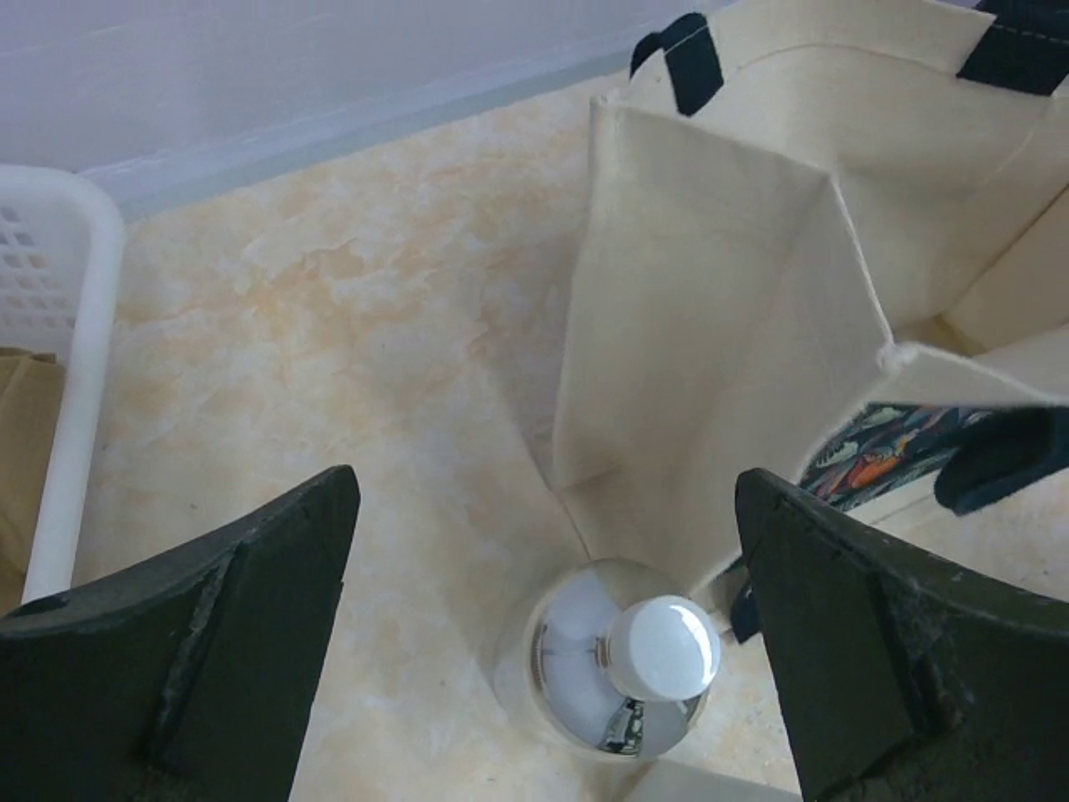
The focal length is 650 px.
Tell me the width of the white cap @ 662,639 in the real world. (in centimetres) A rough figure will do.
3 cm
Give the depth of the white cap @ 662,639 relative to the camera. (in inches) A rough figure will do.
8 in
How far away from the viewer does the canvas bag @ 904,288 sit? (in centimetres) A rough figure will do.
41 cm
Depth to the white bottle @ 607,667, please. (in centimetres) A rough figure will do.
21 cm
